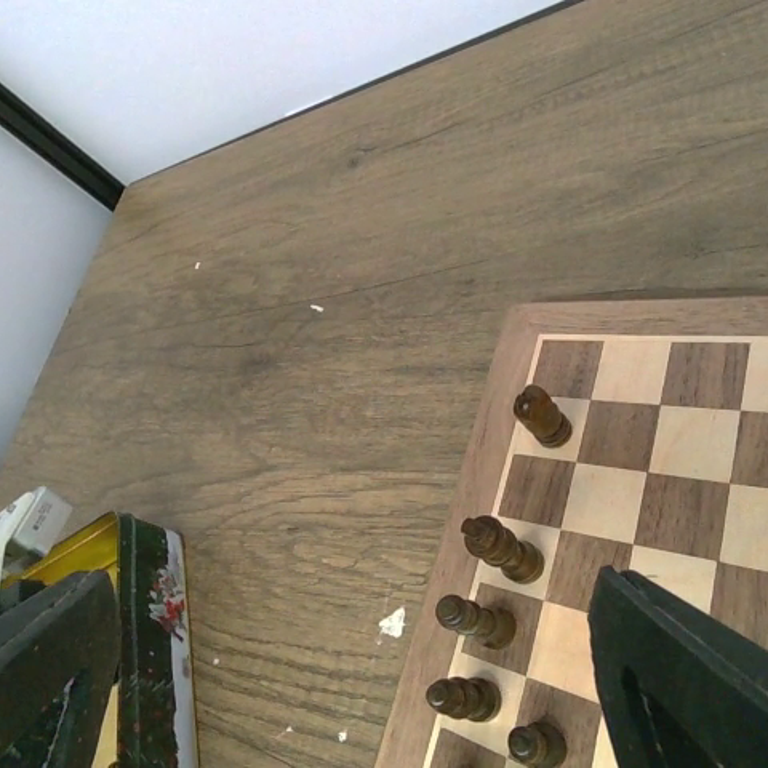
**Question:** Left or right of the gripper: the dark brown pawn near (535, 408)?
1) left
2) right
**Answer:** 2)

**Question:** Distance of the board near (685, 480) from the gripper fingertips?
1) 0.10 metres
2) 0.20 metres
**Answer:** 2)

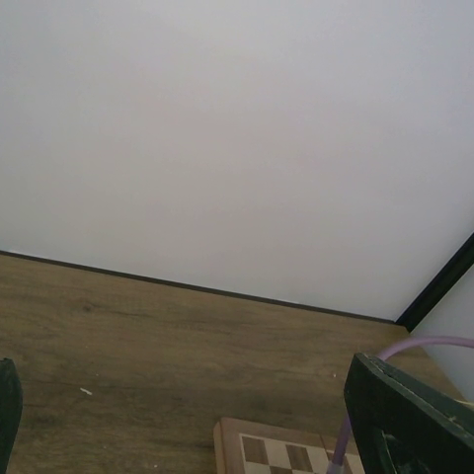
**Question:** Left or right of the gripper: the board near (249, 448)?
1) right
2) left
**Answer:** 1)

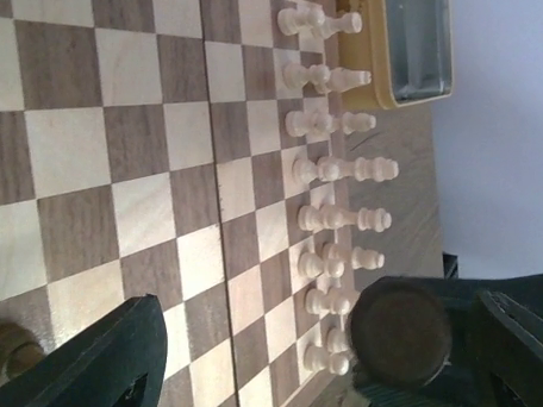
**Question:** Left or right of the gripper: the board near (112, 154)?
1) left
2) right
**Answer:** 1)

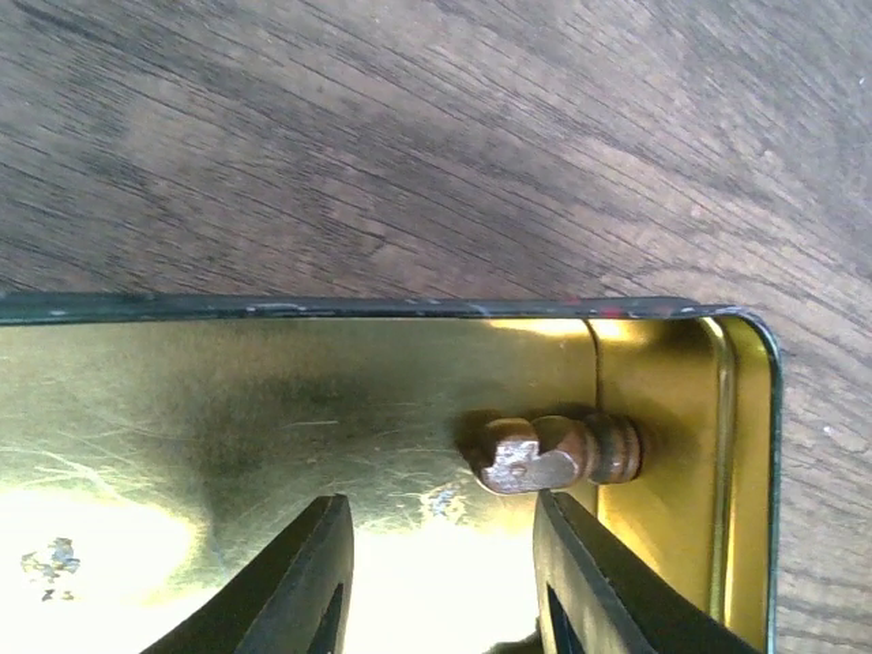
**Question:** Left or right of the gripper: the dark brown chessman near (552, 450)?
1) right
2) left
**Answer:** 1)

